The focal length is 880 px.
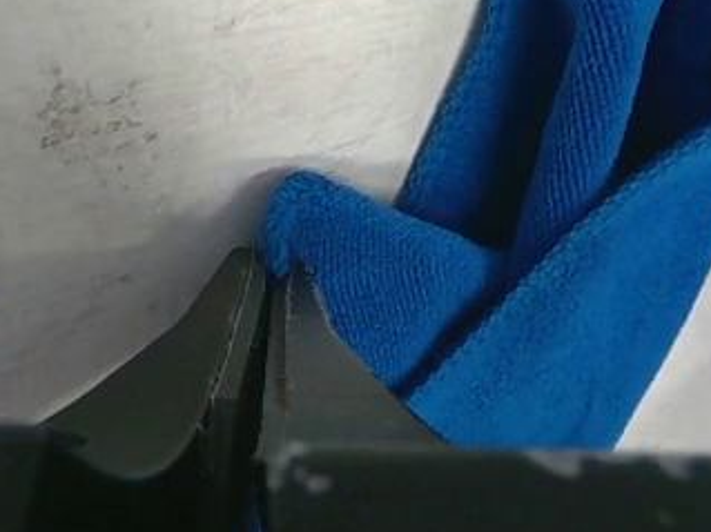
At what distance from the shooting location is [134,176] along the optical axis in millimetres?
129

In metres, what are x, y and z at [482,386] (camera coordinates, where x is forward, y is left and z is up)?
(0.174, -0.024, -0.023)

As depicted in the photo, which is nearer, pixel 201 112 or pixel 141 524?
pixel 141 524

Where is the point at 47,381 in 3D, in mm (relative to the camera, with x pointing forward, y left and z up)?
(137, 48, -18)

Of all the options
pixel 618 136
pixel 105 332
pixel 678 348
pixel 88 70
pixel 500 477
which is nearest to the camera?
pixel 500 477

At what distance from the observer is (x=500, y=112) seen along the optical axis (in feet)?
0.554

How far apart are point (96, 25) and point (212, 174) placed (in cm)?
3.3

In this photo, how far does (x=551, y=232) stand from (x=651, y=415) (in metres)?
0.158

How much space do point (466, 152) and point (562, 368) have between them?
0.166 ft

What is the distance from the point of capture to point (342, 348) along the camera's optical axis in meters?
0.102

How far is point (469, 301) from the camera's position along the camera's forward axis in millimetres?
170

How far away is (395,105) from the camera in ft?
0.520

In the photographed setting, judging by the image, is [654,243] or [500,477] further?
[654,243]

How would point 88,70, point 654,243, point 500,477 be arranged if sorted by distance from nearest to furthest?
point 500,477, point 88,70, point 654,243

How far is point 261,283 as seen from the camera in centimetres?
12.7

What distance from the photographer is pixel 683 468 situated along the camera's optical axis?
0.034 m

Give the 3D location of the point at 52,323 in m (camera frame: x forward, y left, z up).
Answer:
(0.132, 0.046, -0.009)

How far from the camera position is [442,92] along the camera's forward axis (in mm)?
165

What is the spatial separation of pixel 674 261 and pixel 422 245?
0.067 m

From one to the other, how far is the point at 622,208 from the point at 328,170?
0.057 m

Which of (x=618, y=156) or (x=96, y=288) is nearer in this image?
(x=96, y=288)

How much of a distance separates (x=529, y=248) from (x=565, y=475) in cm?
13.8

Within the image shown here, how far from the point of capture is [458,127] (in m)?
0.167
